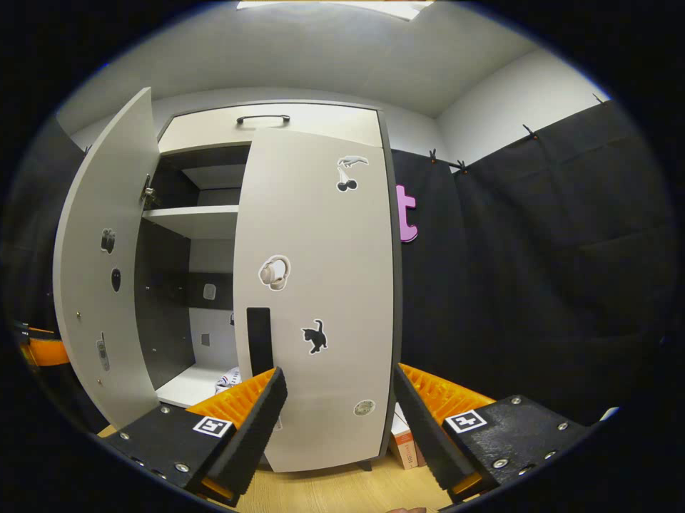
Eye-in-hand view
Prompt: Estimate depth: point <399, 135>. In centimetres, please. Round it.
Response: 168 centimetres

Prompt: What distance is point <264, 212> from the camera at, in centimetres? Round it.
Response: 30 centimetres

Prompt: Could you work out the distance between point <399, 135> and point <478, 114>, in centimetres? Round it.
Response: 79 centimetres

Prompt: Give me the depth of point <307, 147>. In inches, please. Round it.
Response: 14 inches

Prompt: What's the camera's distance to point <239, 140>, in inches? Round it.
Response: 15 inches

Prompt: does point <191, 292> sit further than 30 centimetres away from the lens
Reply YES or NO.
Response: YES

